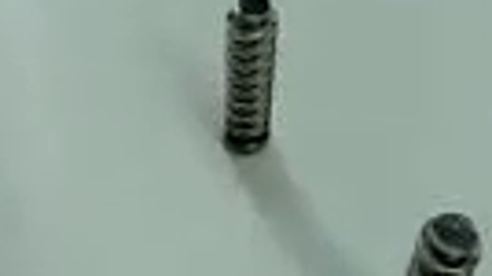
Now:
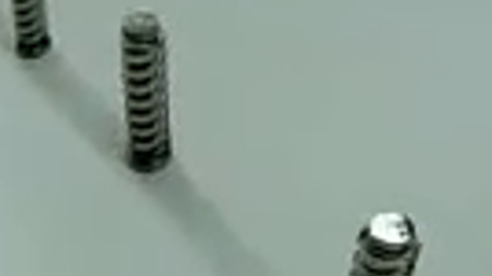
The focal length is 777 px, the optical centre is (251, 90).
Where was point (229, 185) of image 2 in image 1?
out of view
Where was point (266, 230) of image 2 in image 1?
out of view
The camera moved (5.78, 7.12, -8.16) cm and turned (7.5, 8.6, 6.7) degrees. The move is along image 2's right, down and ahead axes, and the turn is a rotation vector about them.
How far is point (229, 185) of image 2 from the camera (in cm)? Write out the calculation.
In image 1: out of view, so can't triangulate
Depth by eye ≈ 27.2 cm
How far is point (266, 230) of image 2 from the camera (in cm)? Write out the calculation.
In image 1: out of view, so can't triangulate
Depth by eye ≈ 25.7 cm
